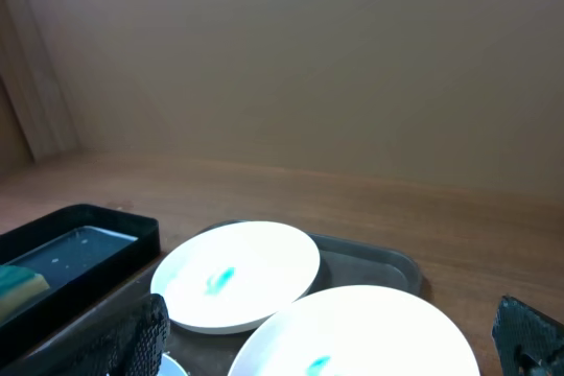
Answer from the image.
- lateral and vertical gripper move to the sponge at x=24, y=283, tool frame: Left 13.1 inches / down 6.9 inches
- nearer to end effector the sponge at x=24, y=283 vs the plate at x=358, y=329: The plate
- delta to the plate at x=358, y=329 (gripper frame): Right 0.9 inches / down 6.8 inches / forward 6.0 inches
